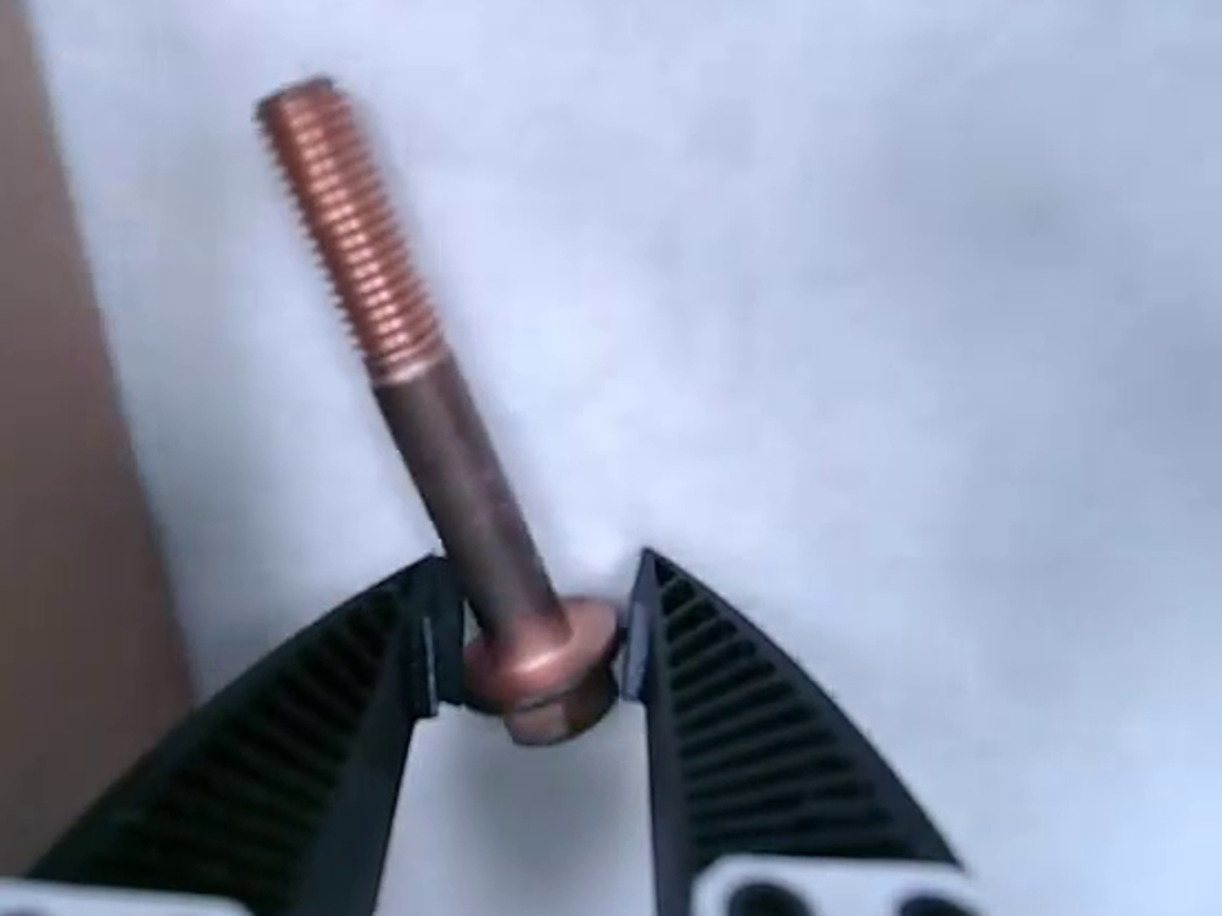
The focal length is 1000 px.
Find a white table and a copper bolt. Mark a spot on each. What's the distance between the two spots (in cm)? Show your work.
White table: pixel (868, 253), depth ~ 11.7 cm
Copper bolt: pixel (433, 418), depth ~ 12.0 cm
Gap in the image plane ~ 5.4 cm
Depth gap = 12.0 - 11.7 = 0.3 cm
Total distance = sqrt(gap in the image plane**2 + depth gap**2) = sqrt(5.4**2 + 0.3**2) = 5.4 cm
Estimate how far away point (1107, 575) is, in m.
0.13
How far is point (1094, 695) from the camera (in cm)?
14.0
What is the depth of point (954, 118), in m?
0.11
